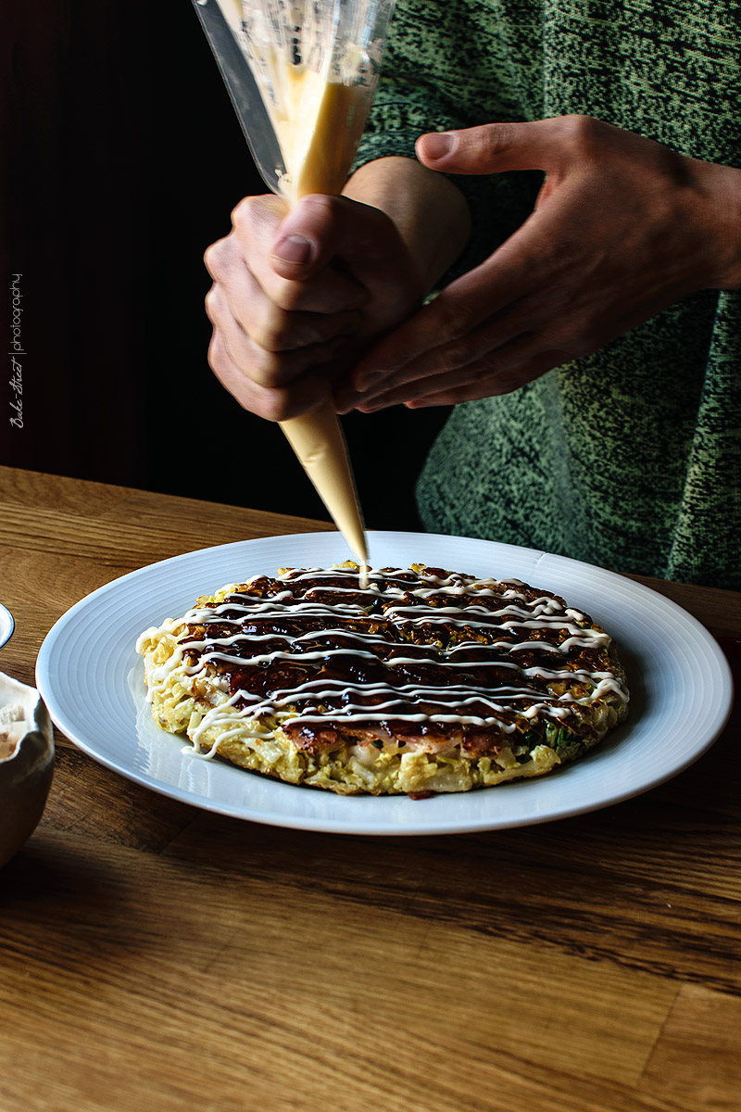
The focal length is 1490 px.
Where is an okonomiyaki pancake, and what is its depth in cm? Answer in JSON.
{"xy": [386, 679], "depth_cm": 60.0}
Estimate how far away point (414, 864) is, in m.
0.544
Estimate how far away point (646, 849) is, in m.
0.555
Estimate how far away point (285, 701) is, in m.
0.584
